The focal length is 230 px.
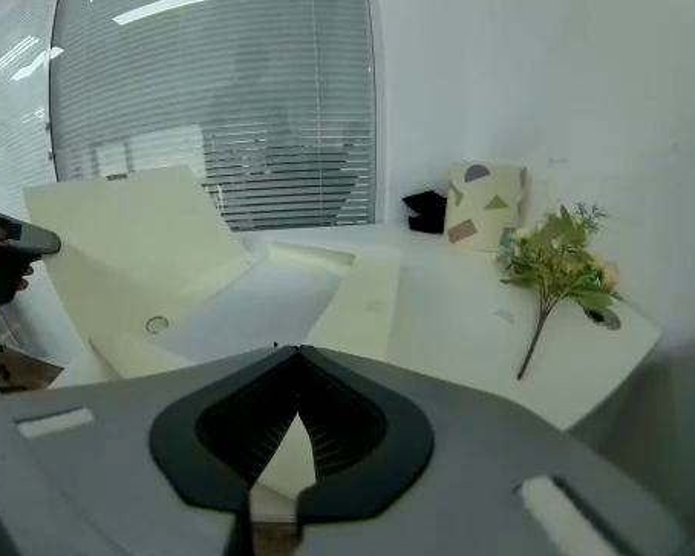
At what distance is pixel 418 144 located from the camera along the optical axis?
0.581 meters

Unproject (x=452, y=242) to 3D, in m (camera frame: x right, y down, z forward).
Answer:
(0.251, -0.077, 0.537)

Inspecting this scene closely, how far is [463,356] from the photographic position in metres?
0.245

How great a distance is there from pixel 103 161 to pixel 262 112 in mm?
552

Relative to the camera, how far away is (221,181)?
0.547 metres

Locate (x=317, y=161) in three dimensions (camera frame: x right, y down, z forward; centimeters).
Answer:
(-7.6, -32.3, 58.4)

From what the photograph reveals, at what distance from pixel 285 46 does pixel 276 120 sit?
21.2cm

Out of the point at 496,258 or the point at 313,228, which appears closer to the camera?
the point at 496,258

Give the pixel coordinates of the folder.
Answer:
[271, 288]

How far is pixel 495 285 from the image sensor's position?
1.210 feet

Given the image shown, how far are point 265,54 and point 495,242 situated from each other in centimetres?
73.6

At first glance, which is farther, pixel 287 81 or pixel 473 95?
pixel 473 95

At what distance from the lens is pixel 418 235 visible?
1.954 ft

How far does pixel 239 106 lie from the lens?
461mm

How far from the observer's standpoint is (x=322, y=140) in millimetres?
558

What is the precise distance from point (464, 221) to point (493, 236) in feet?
0.233

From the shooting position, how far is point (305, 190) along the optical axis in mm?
617

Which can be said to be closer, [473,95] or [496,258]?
[496,258]

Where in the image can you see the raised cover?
(133, 250)
